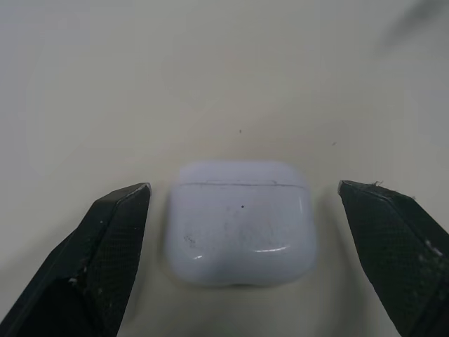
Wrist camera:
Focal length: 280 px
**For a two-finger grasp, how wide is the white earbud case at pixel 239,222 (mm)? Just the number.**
48

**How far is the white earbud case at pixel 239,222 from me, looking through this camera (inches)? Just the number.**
3.3

